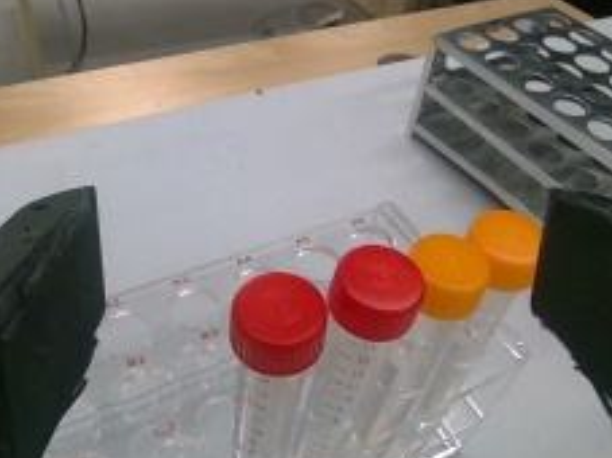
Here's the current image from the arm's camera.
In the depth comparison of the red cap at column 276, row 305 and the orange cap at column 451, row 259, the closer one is the red cap.
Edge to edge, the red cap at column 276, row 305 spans 19 millimeters.
